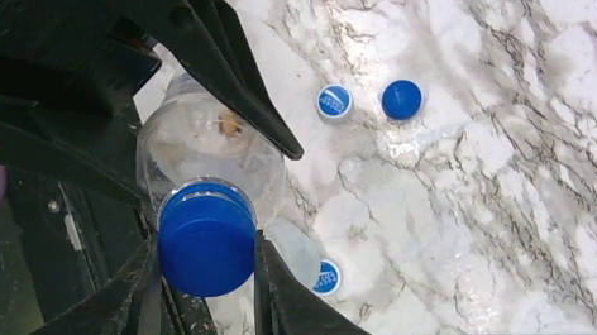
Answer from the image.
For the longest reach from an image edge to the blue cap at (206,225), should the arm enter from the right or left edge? Right
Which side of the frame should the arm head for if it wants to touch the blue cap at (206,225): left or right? Left
